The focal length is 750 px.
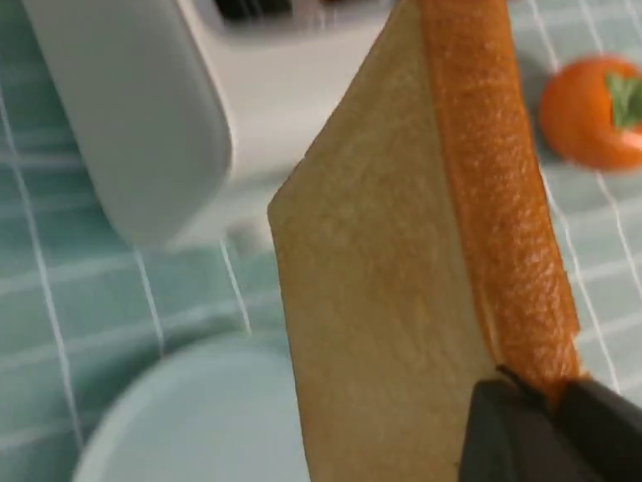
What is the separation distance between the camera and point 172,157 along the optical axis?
276mm

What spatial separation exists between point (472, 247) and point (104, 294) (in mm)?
300

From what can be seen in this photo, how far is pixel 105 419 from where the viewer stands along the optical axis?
14.08 inches

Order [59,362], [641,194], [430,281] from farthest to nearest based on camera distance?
[641,194] → [59,362] → [430,281]

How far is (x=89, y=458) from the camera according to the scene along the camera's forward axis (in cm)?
34.7

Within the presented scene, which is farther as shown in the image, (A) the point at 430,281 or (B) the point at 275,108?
(B) the point at 275,108

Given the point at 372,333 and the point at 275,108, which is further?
the point at 275,108

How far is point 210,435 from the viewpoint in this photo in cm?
38.3

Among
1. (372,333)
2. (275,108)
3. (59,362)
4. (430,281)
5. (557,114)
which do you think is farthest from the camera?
(557,114)

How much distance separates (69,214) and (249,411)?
141mm

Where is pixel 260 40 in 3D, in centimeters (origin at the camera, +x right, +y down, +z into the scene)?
(-2.1, -6.9, 26.0)

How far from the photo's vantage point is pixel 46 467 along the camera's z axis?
13.69 inches

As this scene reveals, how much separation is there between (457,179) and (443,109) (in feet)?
0.039

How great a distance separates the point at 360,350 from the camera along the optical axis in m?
0.164

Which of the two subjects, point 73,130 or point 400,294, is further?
point 73,130

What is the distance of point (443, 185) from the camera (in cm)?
12.4

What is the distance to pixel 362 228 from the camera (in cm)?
15.8

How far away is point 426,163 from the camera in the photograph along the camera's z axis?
0.129 metres

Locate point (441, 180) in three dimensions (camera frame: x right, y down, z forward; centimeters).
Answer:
(1.9, -1.0, 12.5)

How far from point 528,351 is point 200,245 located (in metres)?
0.319

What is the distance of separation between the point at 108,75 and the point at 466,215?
22.2 cm

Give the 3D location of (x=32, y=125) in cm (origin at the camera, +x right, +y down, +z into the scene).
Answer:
(-15.6, -6.2, 39.7)

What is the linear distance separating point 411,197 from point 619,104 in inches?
16.68
